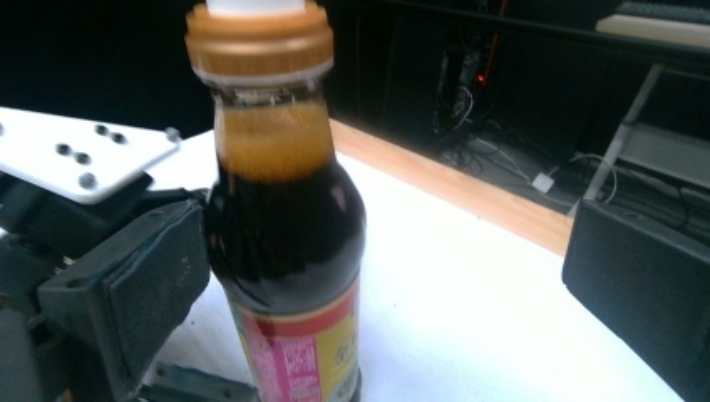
[INFO] depth reading for the spot at pixel 245,79: 0.1m
[INFO] depth reading for the spot at pixel 459,97: 1.8m
[INFO] depth reading for the spot at pixel 401,62: 1.4m
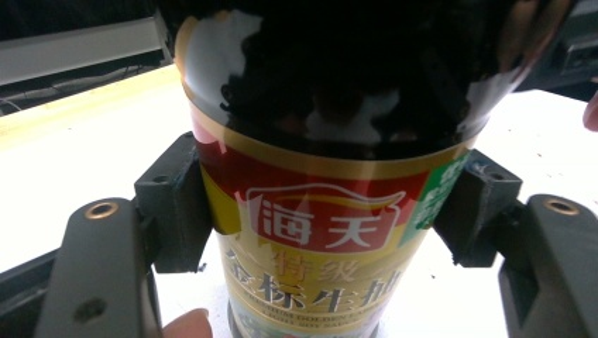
[INFO] depth reading for the spot at pixel 188,137: 0.1m
